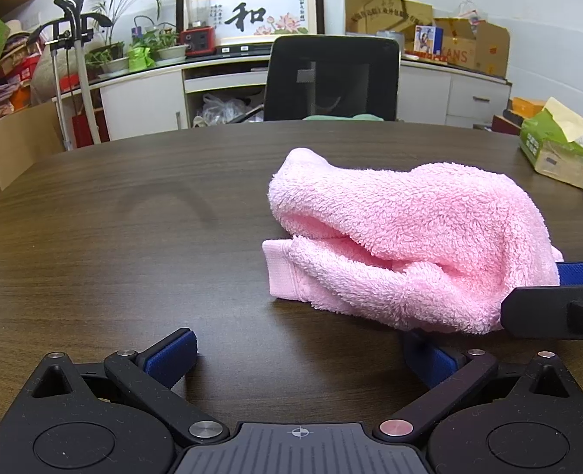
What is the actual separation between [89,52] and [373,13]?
1.64 meters

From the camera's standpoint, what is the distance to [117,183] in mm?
311

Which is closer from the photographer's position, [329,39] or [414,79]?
[329,39]

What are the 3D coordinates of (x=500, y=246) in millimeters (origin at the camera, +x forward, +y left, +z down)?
(118, -90, 3)

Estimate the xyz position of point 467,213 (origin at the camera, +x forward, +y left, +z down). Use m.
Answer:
(0.123, -0.075, -0.011)

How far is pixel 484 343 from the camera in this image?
14.2 centimetres

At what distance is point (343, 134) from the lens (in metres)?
0.42

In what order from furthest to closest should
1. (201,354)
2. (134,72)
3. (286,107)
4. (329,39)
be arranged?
(134,72), (286,107), (329,39), (201,354)

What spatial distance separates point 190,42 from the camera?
137.0 centimetres

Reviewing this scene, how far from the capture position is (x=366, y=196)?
0.452 feet

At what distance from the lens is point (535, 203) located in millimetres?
272

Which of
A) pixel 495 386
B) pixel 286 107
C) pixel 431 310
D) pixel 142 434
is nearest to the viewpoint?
pixel 142 434

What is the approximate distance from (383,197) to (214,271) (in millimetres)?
112

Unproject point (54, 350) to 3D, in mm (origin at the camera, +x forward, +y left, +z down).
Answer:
(138, 137, 62)

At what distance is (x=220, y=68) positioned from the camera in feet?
4.31

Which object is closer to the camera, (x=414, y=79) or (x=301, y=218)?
(x=301, y=218)

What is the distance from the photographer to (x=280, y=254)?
0.545 ft

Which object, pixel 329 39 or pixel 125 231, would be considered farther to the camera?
pixel 329 39

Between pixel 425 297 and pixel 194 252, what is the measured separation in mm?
149

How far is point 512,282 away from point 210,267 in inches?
6.61

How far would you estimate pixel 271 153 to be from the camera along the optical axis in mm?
353

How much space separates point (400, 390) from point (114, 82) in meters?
1.55

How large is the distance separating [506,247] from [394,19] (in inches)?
81.16
